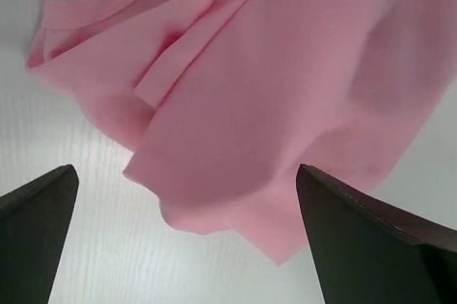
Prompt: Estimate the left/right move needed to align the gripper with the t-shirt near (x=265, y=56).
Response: It comes to 1.5 inches to the right.

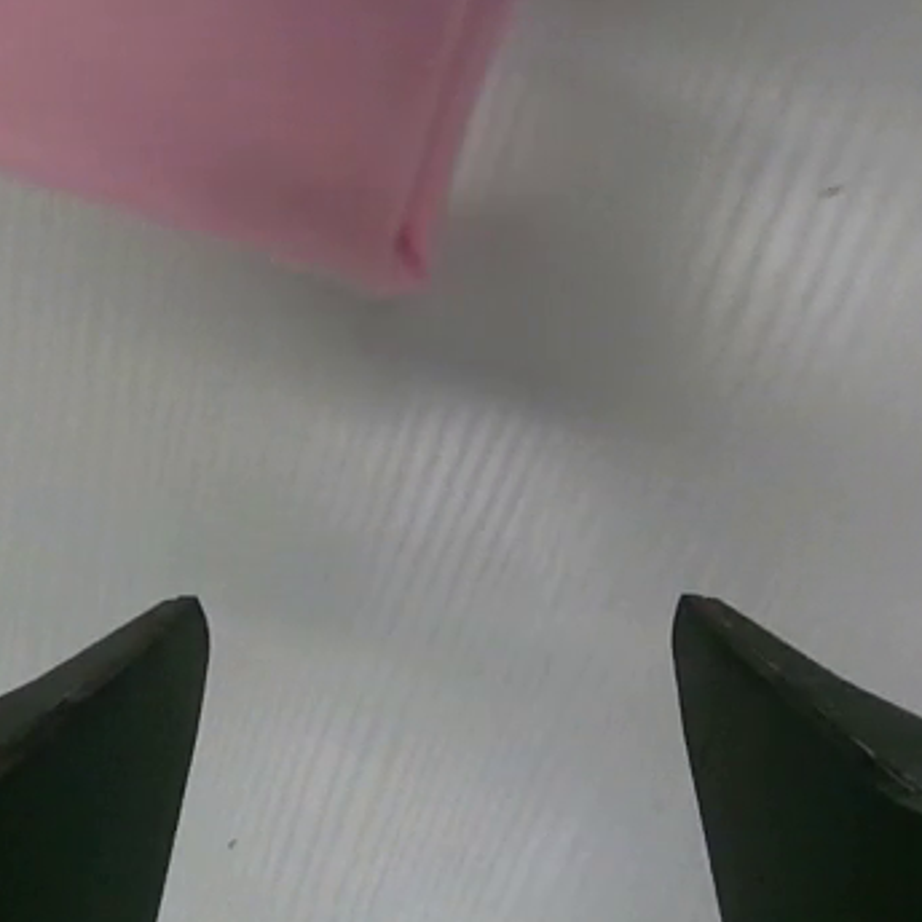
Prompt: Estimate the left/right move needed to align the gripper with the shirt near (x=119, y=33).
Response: It comes to 2.2 inches to the left.

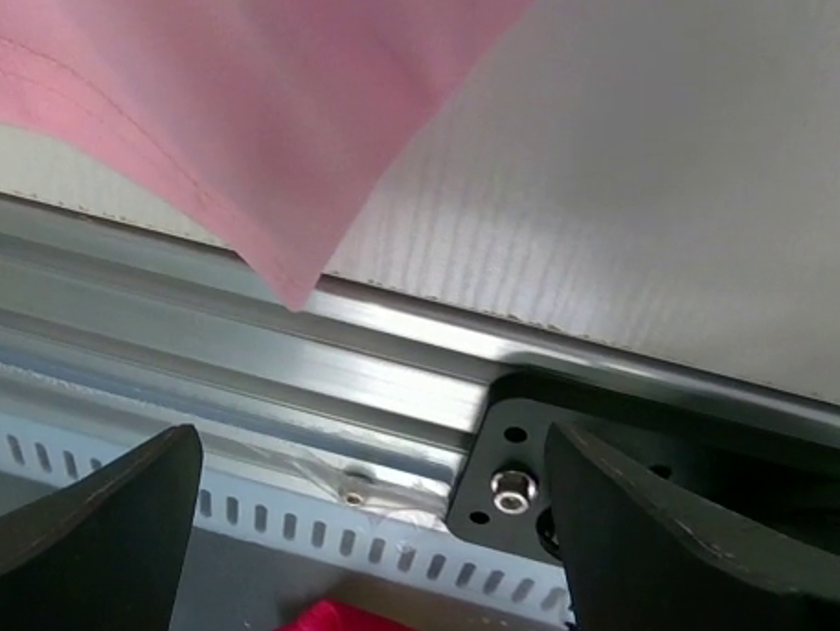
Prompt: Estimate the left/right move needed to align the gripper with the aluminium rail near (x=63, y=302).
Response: It comes to 3.6 inches to the left.

